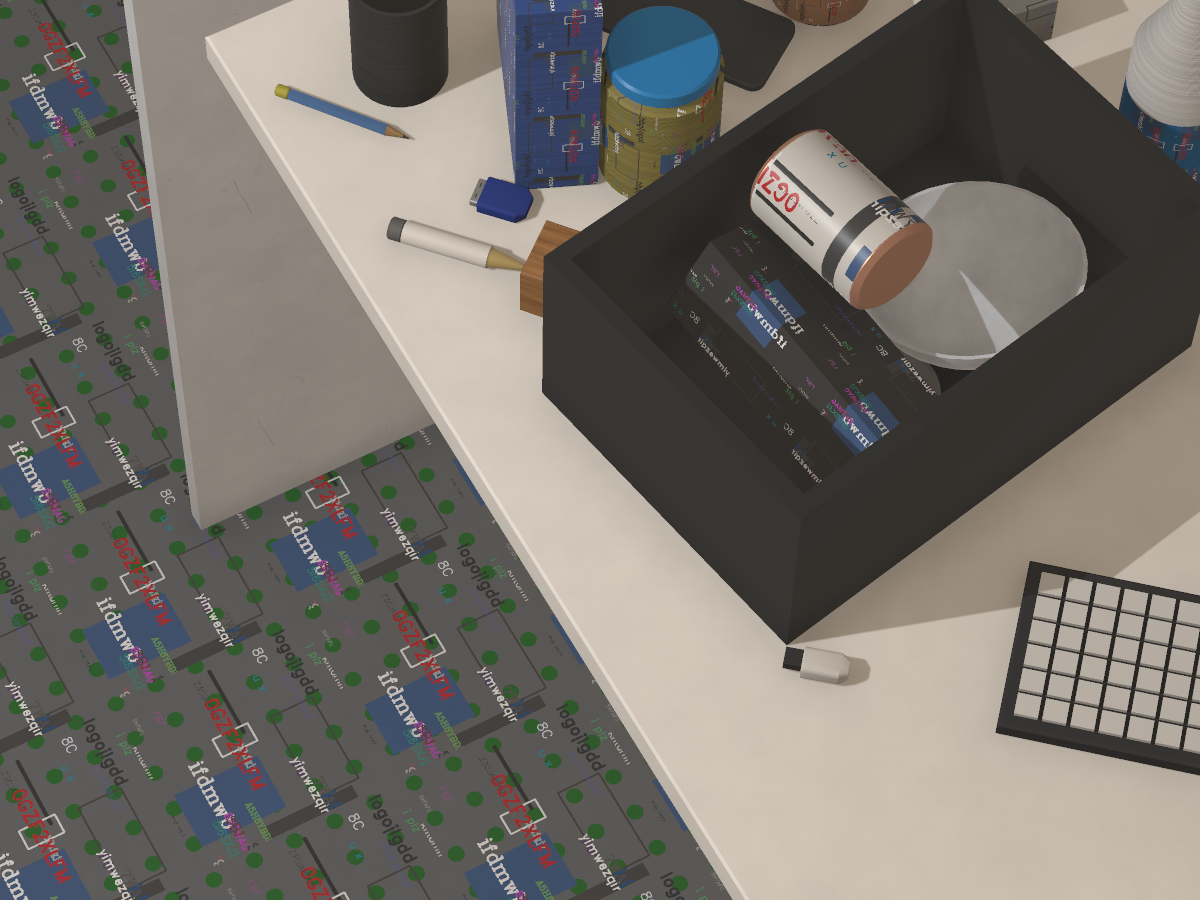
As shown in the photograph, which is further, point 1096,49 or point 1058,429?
point 1096,49

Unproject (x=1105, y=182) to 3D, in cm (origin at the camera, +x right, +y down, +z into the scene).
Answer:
(35.0, -18.5, 285.0)

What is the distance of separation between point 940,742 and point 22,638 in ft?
4.244

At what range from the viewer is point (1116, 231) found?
2876mm

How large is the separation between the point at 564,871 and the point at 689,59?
1.041m

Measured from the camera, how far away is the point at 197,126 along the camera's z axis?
131.43 inches

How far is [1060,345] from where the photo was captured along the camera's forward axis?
8.966 feet

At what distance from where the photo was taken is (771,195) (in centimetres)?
276.7

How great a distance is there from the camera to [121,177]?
4.061m

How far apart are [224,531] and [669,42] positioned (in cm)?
111.6

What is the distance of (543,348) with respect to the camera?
9.288ft

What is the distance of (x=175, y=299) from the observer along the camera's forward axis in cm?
352.3

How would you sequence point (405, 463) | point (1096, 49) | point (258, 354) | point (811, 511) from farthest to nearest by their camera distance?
point (405, 463) > point (258, 354) > point (1096, 49) > point (811, 511)

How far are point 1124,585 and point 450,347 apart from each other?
501mm

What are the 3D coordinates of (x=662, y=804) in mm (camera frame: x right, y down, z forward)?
(56, 320, 3714)

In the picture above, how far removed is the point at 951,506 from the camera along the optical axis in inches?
110.55

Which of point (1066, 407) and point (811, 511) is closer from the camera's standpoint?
point (811, 511)
